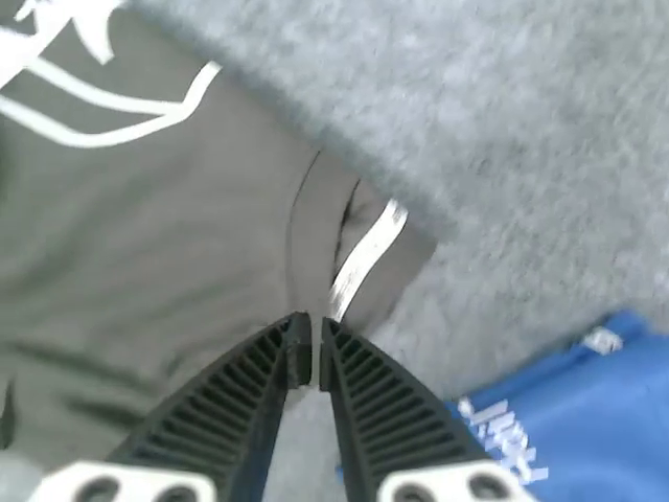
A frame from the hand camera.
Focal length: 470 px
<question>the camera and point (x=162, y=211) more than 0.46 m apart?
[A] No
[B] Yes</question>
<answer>A</answer>
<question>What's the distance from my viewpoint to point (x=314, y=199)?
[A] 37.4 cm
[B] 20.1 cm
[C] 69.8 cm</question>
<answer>B</answer>
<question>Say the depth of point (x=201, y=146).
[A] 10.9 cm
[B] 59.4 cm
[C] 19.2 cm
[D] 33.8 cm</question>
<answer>C</answer>
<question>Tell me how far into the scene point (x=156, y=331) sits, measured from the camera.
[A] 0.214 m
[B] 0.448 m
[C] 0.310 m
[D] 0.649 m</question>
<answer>A</answer>
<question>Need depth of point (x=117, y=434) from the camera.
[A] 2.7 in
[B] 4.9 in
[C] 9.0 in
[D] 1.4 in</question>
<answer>C</answer>
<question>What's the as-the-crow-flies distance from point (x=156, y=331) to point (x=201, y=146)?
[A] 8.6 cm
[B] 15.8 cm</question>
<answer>A</answer>
